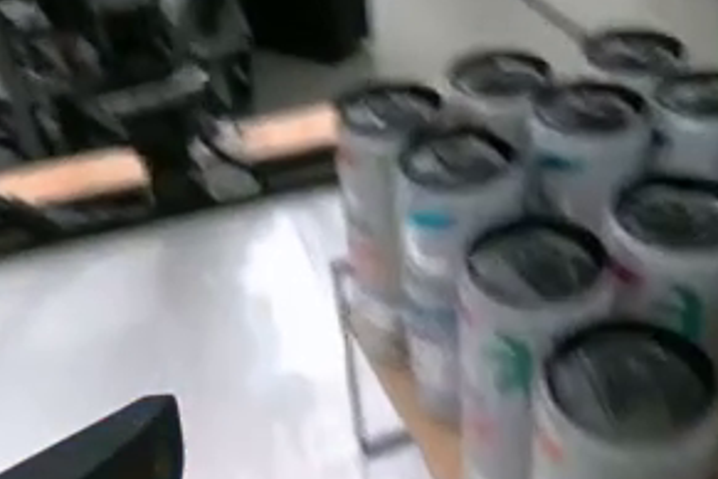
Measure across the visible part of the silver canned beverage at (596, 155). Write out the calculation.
Real span ≈ 5.1 cm
Edge pixels: (534, 155), (642, 155)
Apparent span = 642 − 534 = 108 px
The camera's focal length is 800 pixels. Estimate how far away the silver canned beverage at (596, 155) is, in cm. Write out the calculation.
Distance from the camera = focal length × real span ÷ apparent span = 800 × 5.1 ÷ 108 = 37.8 cm
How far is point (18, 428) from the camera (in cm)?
67.3
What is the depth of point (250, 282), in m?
0.80
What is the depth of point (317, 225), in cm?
86.8
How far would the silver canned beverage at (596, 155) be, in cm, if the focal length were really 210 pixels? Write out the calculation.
Distance from the camera = focal length × real span ÷ apparent span = 210 × 5.1 ÷ 108 = 9.9 cm
